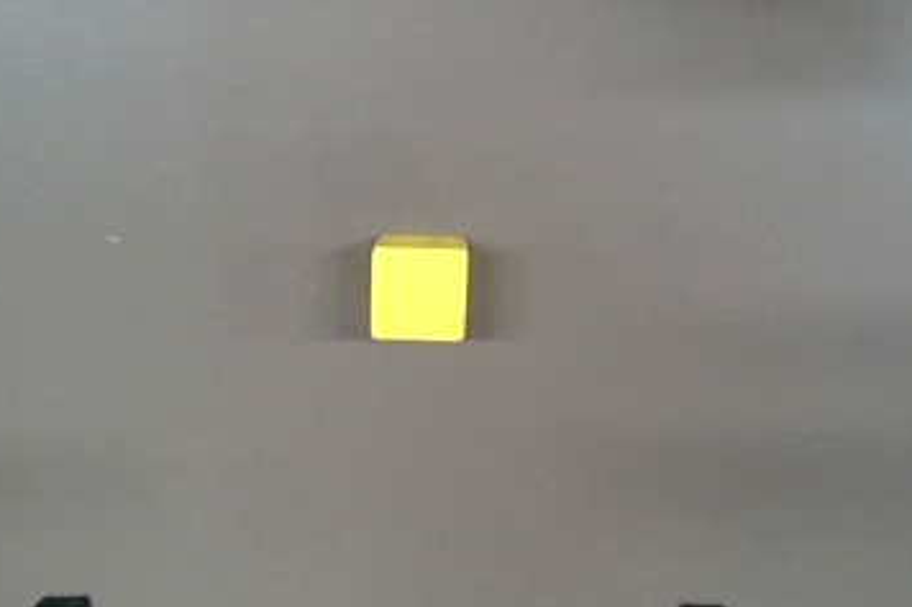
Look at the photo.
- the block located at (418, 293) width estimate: 54mm
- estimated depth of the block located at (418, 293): 513mm
